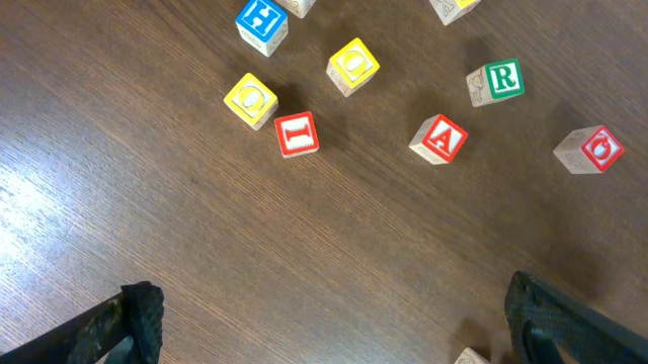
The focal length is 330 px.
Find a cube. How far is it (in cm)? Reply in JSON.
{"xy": [590, 150], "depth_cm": 27.8}
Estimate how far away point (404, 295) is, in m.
0.30
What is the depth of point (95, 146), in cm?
27.3
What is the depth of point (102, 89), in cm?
27.4
